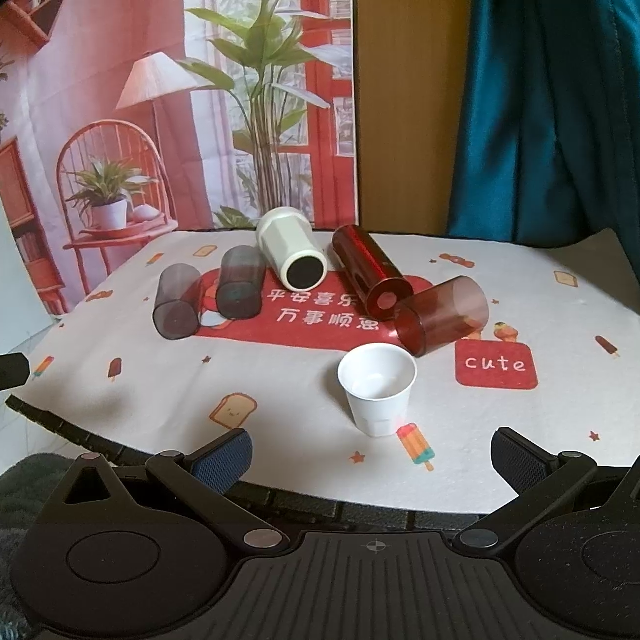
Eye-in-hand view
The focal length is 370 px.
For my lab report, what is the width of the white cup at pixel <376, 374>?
roughly 2.4 in
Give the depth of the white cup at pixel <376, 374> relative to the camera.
roughly 13.5 in
